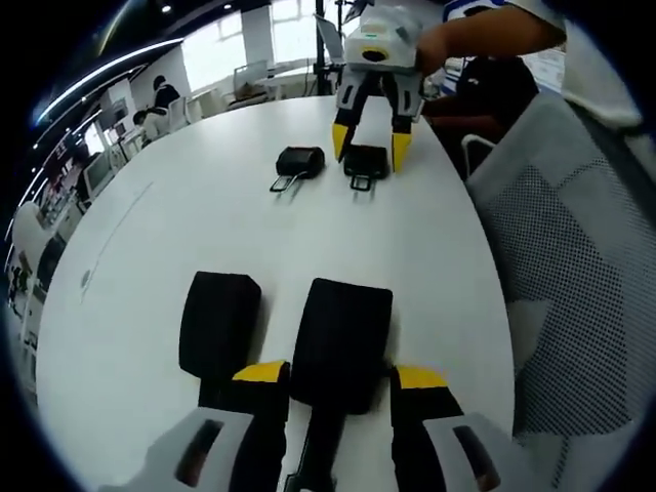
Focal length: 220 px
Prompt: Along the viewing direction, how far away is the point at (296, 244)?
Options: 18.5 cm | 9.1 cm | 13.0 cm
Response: 18.5 cm

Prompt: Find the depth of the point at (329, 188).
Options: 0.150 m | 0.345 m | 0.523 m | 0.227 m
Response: 0.227 m

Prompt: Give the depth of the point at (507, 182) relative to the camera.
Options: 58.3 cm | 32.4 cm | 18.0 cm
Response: 18.0 cm

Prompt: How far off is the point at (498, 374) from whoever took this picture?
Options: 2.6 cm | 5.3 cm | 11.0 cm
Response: 11.0 cm

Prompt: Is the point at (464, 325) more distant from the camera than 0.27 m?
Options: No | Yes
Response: No

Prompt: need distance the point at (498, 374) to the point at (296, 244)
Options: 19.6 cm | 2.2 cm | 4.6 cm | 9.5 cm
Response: 19.6 cm

